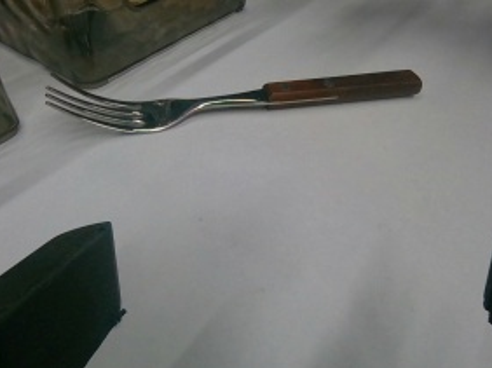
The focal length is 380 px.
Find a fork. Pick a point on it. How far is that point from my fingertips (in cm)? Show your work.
Where the fingertips would meet: at (301, 230), depth ≈ 11.2 cm
Fork: at (126, 117), depth ≈ 18.4 cm
Forward = object depth - fingertip depth = 18.4 - 11.2 = 7.2 cm
Right of the fingertips ≈ -7.8 cm
Down from the fingertips ≈ -5.1 cm
Total distance = √(forward² + right² + down²) = √(7.2² + (-7.8)² + (-5.1)²) = 11.8 cm
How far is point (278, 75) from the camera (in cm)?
22.7
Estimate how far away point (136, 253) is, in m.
0.140
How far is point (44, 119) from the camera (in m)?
0.180
